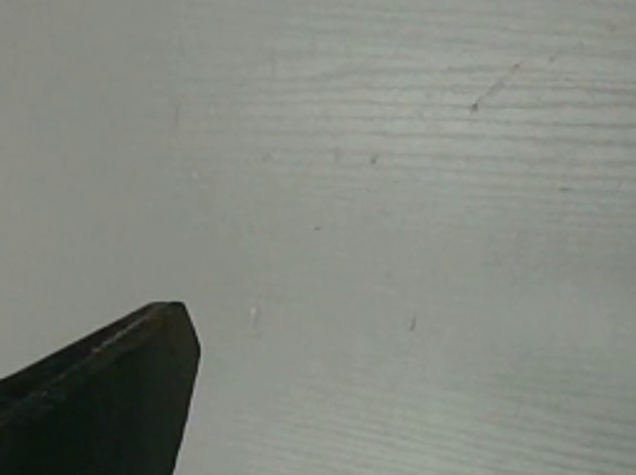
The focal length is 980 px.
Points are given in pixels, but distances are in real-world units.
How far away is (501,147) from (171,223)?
0.113 meters

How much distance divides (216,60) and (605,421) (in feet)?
0.546

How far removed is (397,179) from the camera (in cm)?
29.8

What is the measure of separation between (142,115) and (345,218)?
0.263ft

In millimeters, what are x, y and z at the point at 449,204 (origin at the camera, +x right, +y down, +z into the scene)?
(40, -10, 291)

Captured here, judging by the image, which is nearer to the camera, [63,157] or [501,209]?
[501,209]

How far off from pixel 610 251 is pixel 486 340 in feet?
0.148

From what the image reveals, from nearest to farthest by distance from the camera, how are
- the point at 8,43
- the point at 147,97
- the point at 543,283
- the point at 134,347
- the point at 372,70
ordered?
the point at 134,347
the point at 543,283
the point at 372,70
the point at 147,97
the point at 8,43

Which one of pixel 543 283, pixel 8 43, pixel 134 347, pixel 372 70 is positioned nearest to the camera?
pixel 134 347

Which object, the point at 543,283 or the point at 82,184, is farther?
the point at 82,184

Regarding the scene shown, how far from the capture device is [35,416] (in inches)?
4.15

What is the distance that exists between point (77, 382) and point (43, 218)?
0.245 metres

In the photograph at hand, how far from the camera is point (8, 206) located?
356 millimetres

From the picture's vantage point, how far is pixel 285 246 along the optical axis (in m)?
0.313

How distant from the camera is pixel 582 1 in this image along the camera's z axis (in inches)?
10.77

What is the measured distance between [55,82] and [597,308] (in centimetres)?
19.8

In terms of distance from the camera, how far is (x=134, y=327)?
0.445 ft

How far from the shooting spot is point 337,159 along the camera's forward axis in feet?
1.002

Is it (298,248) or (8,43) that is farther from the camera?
(8,43)

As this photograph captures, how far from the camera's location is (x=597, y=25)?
27.2cm

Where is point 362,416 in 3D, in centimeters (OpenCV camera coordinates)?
(1.4, 5.5, 30.3)

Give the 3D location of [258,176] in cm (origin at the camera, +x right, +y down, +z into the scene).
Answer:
(-1.8, -1.9, 31.7)

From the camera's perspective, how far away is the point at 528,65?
0.920 ft
